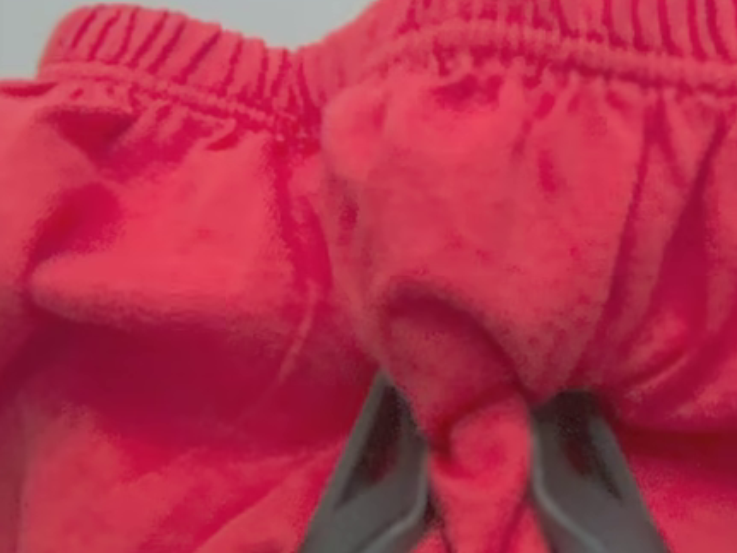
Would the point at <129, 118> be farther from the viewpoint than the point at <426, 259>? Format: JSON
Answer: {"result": true}
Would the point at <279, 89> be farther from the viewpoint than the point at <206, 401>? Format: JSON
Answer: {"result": true}
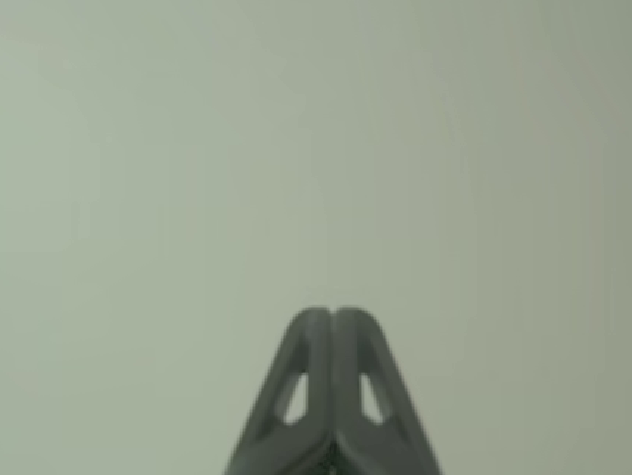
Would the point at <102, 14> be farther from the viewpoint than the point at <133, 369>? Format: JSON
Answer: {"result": false}
